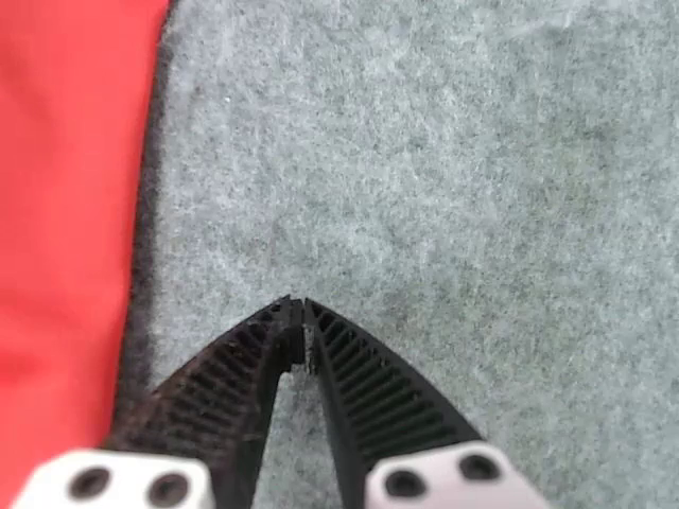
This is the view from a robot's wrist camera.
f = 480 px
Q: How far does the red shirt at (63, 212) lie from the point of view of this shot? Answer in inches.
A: 4.9 inches.
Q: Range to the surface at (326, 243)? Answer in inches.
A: 5.4 inches.
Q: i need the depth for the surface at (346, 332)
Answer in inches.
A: 4.2 inches.
